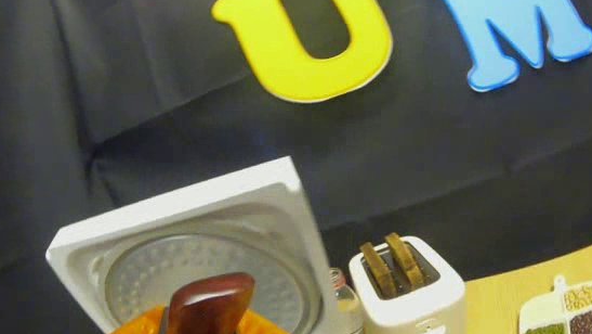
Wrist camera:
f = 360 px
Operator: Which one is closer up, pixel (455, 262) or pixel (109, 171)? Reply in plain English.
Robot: Between pixel (455, 262) and pixel (109, 171), the one that comes first in depth is pixel (455, 262).
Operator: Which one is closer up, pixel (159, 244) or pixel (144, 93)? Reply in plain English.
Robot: Between pixel (159, 244) and pixel (144, 93), the one that comes first in depth is pixel (159, 244).
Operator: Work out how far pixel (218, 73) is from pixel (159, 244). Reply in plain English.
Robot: The distance of pixel (218, 73) from pixel (159, 244) is about 0.532 meters.
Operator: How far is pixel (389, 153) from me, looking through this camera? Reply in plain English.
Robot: The camera is separated from pixel (389, 153) by 0.639 meters.
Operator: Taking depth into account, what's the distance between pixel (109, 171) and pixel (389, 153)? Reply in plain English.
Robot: Taking depth into account, pixel (109, 171) and pixel (389, 153) are 0.654 meters apart.
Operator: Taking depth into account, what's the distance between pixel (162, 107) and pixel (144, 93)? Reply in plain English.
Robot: The distance from pixel (162, 107) to pixel (144, 93) is 0.066 meters.
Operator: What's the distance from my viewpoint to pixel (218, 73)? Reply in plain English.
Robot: The camera sees pixel (218, 73) at a depth of 0.683 meters.
